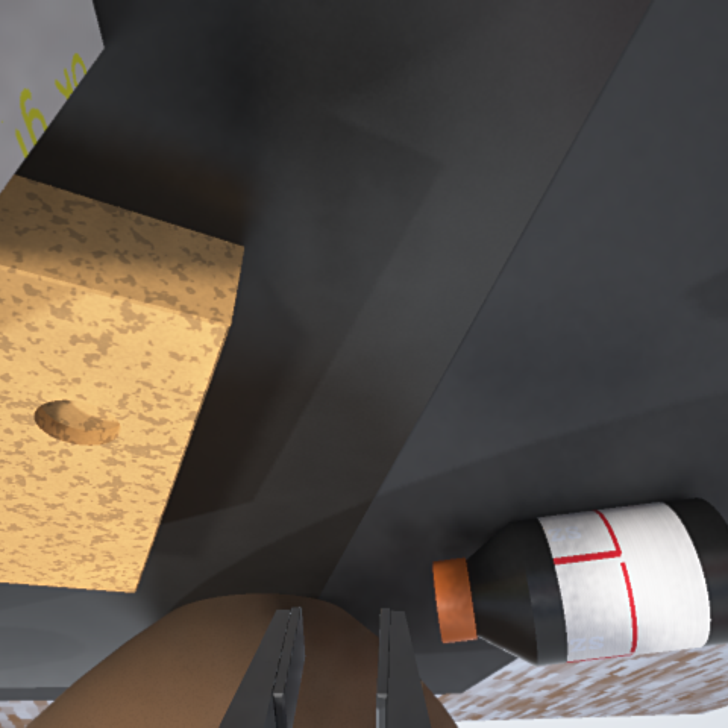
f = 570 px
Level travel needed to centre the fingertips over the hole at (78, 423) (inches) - 2.7 inches
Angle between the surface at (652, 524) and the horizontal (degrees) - 67°
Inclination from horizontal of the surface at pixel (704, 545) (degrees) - 88°
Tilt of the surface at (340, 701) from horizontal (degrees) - 58°
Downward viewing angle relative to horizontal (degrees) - 42°
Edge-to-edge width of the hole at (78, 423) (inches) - 0.7 inches
